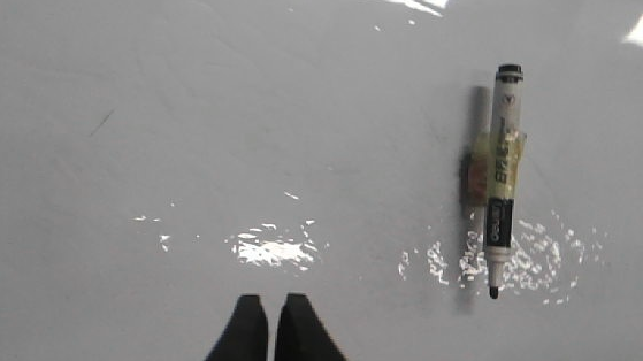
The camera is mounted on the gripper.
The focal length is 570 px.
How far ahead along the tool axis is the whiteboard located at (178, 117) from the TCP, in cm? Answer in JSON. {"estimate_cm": 18.2}
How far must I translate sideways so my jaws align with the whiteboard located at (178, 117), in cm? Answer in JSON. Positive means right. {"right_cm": -4.6}
